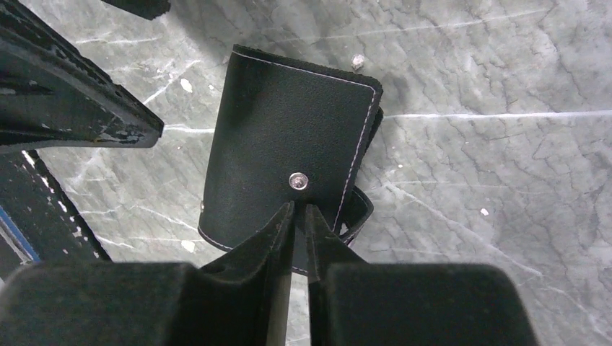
Compute the distance between the fingertips and the black folding card holder at x=300, y=113. Use inches. Answer in JSON.
Answer: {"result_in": 1.8}
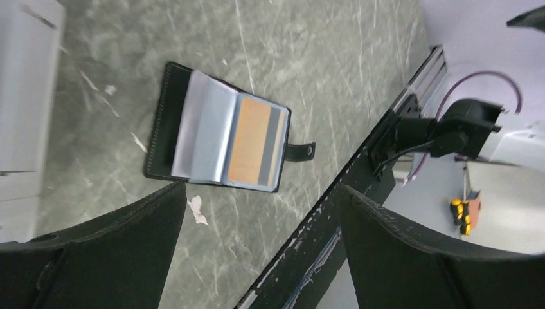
Compute the distance between the fingertips and the black card holder at x=163, y=138. Use inches. Answer in JSON.
Answer: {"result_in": 5.3}
